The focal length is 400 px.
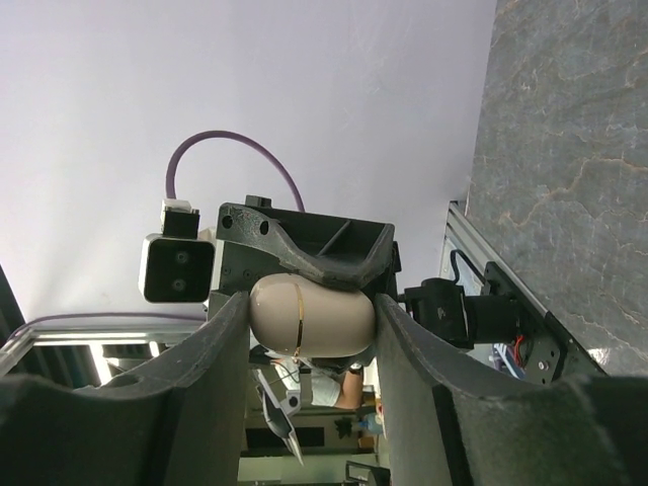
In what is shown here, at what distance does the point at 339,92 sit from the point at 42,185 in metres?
0.589

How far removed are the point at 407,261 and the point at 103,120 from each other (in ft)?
2.094

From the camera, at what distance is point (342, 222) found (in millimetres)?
213

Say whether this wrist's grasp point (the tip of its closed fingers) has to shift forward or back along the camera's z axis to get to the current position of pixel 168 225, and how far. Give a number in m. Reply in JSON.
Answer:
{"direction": "forward", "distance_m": 0.107}

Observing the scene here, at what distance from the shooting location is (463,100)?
0.692 m

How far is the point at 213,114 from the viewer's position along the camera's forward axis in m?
0.695

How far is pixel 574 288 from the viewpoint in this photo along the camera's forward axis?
0.405m

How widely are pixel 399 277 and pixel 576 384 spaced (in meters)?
0.833

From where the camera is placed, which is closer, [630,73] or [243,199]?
[630,73]

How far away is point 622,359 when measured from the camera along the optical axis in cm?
34.1

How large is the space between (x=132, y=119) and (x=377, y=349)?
0.711 m

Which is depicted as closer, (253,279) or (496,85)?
(253,279)

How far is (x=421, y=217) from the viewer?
79.1 cm

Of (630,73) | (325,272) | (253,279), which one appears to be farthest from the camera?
(630,73)

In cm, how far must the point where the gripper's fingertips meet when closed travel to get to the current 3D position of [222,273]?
11.0

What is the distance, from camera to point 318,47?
651 millimetres

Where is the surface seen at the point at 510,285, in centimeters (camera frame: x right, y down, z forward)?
(25.1, 5.5, 52.3)

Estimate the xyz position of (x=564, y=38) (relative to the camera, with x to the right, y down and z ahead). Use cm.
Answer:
(25.5, -21.6, 41.2)

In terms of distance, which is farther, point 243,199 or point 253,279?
point 243,199

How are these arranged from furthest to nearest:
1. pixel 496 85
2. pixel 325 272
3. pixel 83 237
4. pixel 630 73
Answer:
pixel 83 237
pixel 496 85
pixel 630 73
pixel 325 272

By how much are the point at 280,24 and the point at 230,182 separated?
11.27 inches

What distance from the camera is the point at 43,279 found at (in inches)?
33.10

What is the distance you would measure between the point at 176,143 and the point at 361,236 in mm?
610

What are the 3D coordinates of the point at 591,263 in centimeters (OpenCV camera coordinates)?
(26.0, 1.9, 37.8)

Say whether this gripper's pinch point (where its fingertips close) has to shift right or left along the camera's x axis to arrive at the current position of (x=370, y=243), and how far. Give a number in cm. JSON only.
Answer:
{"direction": "right", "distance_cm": 2.7}

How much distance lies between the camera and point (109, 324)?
88.9cm

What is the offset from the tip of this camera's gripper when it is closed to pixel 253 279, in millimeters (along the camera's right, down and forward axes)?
(-39, 1, 86)
